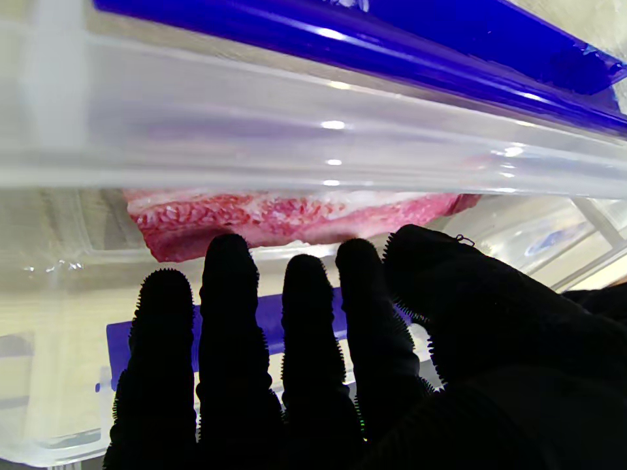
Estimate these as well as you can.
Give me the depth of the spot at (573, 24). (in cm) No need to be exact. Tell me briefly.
The spot at (573, 24) appears at a camera distance of 12 centimeters.
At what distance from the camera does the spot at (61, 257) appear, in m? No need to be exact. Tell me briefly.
From where the picture was taken, the spot at (61, 257) is about 0.14 meters away.
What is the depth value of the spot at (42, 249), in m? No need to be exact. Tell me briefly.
The spot at (42, 249) sits 0.14 meters from the camera.
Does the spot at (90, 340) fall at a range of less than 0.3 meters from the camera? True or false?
True
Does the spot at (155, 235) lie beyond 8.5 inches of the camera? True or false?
False
